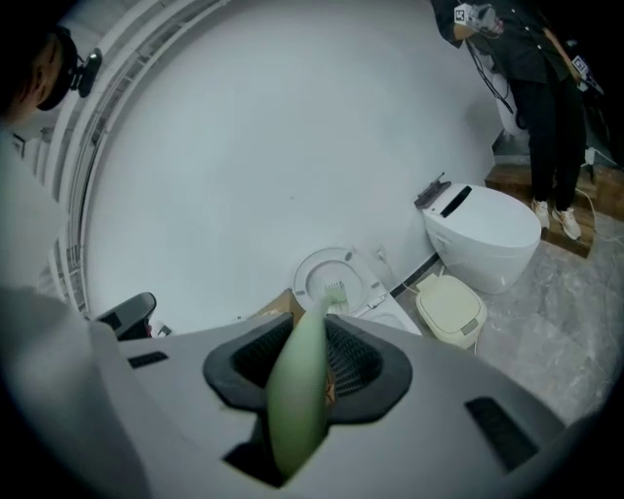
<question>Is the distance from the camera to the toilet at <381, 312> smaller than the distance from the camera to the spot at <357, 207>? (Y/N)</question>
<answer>Y</answer>
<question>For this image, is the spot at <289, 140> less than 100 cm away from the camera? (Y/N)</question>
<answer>Y</answer>
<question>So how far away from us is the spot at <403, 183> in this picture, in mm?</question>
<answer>approximately 771 mm</answer>
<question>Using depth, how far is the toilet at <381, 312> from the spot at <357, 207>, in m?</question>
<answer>approximately 0.571 m</answer>
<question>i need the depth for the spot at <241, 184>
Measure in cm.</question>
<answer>approximately 70.8 cm</answer>
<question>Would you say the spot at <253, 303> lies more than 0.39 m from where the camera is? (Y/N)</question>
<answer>Y</answer>
